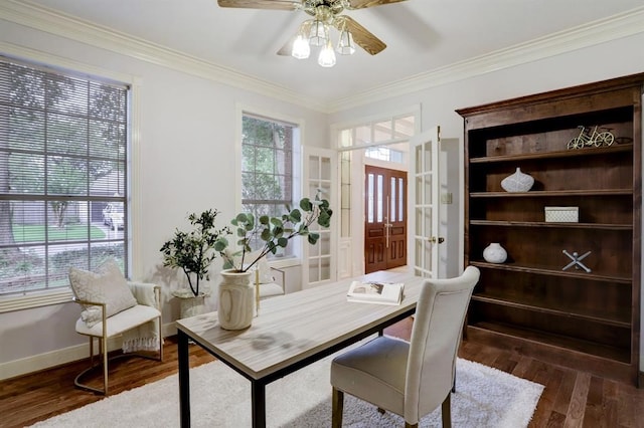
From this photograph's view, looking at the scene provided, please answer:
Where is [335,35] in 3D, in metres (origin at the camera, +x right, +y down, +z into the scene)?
(0.11, -1.50, 2.80)

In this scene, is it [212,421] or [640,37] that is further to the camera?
[640,37]

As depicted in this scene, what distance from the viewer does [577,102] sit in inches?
98.6

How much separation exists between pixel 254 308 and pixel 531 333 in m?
2.61

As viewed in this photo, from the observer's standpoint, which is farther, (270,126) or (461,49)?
(270,126)

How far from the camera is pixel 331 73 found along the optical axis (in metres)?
3.58

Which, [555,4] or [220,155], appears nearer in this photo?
[555,4]

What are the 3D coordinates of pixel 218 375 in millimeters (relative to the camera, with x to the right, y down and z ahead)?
(-748, 1172, 2422)

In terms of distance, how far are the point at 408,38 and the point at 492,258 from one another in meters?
2.06

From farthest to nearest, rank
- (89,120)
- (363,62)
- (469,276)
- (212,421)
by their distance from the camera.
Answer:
1. (363,62)
2. (89,120)
3. (212,421)
4. (469,276)

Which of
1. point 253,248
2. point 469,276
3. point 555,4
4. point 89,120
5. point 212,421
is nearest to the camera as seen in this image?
point 469,276

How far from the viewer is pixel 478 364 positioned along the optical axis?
2.61 metres

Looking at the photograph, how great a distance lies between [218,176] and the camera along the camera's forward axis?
11.6 feet

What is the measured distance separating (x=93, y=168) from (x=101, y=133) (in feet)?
1.02

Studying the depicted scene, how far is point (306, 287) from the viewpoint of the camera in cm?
431

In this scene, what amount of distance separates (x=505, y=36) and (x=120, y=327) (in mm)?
3768

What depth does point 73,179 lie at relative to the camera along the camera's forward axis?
8.93 ft

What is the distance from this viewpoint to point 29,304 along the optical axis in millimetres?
2475

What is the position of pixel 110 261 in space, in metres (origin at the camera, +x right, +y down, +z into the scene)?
(-1.69, 0.38, 2.66)

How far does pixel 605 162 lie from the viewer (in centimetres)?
263

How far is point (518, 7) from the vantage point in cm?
239

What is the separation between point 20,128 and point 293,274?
116 inches

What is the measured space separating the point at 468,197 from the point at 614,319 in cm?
137
